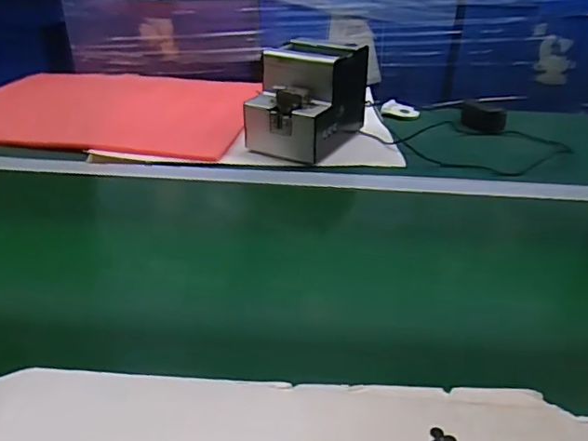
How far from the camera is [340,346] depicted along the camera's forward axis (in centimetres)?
129.0

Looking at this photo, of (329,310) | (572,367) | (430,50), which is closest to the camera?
(572,367)

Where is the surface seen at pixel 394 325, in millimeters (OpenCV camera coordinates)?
(233, 241, 1240)

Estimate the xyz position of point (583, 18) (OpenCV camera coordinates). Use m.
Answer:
(0.581, -0.406, 1.079)

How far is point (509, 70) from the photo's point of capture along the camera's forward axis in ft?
3.783

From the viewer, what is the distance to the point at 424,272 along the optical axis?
1212 millimetres

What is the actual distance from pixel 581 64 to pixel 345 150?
63.6 centimetres

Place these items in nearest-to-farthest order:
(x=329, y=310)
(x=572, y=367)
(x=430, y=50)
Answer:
(x=572, y=367) < (x=430, y=50) < (x=329, y=310)

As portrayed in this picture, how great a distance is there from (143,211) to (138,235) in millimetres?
64

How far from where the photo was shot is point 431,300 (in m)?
1.201

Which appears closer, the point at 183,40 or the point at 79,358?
the point at 183,40

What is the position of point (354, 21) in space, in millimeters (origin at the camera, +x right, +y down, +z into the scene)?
(128, -416, 1127)

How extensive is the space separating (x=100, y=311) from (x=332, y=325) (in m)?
0.573

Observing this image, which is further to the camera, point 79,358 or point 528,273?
point 79,358

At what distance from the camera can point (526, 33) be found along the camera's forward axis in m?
1.104

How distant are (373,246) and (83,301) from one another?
0.714 m

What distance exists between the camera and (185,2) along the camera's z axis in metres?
1.110

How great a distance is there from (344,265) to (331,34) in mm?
524

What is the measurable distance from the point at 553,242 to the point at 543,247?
21mm

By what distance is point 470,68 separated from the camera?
115.0cm

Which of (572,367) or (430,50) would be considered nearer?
(572,367)

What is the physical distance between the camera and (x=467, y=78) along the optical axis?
45.74 inches

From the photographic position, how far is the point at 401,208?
122.1cm
